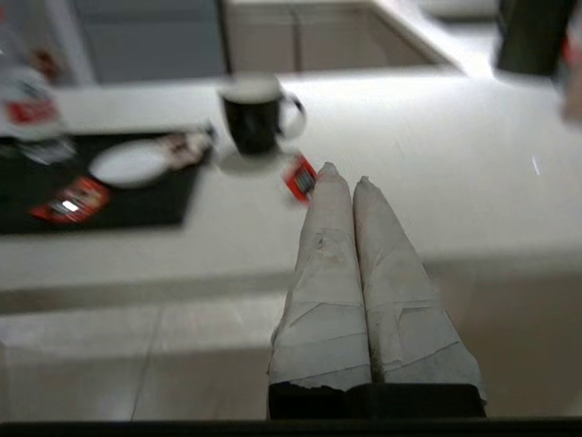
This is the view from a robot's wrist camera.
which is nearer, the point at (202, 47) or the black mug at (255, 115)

The black mug at (255, 115) sits closer.

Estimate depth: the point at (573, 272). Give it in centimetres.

About 46.5 cm from the camera.

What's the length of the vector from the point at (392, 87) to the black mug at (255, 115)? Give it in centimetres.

Looks like 35.9 cm.

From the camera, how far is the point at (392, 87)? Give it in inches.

I'd say 30.3 in.

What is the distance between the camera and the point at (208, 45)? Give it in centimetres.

Roughly 192.4 cm from the viewpoint.

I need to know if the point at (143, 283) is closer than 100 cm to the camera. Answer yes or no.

Yes.

